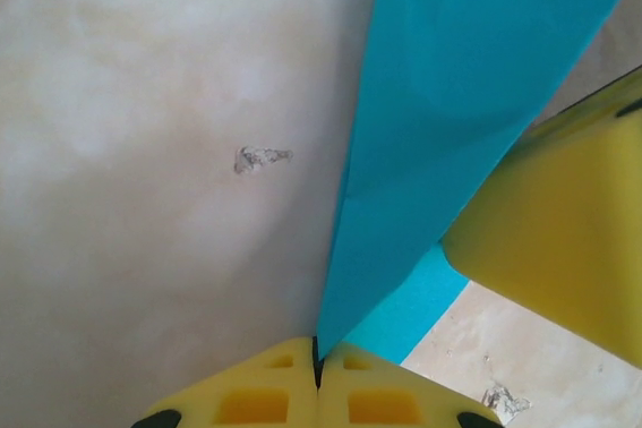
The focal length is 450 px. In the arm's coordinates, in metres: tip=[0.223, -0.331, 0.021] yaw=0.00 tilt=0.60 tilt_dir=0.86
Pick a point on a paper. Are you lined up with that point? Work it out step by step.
Paper: at (487, 11)
Spot straight below the gripper: (305, 352)
Gap right in the image: about 0.029 m
Gap up in the image: about 0.073 m
Image right, in the arm's axes = (cos(yaw), sin(yaw)) = (cos(0.00), sin(0.00)) = (1.000, 0.000)
Image up, in the arm's axes = (-sin(yaw), cos(yaw)) = (0.000, 1.000)
Move = gap right * image right + gap up * image up = 0.029 * (1.000, 0.000) + 0.073 * (0.000, 1.000) = (0.029, 0.073) m
Goal = tip + move = (0.223, -0.331) + (0.029, 0.073) = (0.252, -0.258) m
Distance to move = sqrt(0.029^2 + 0.073^2) = 0.079 m
Lined up (within 0.02 m)? 0.079 >= 0.02, so no
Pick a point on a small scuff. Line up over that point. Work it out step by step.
Small scuff: at (250, 159)
Spot straight below the gripper: (305, 352)
Gap right in the image: about -0.013 m
Gap up in the image: about 0.043 m
Image right, in the arm's axes = (cos(yaw), sin(yaw)) = (cos(0.00), sin(0.00)) = (1.000, 0.000)
Image up, in the arm's axes = (-sin(yaw), cos(yaw)) = (0.000, 1.000)
Move = gap right * image right + gap up * image up = -0.013 * (1.000, 0.000) + 0.043 * (0.000, 1.000) = (-0.013, 0.043) m
Goal = tip + move = (0.223, -0.331) + (-0.013, 0.043) = (0.210, -0.288) m
Distance to move = sqrt((-0.013)^2 + 0.043^2) = 0.045 m
Lined up already (within 0.02 m)? 0.045 >= 0.02, so no
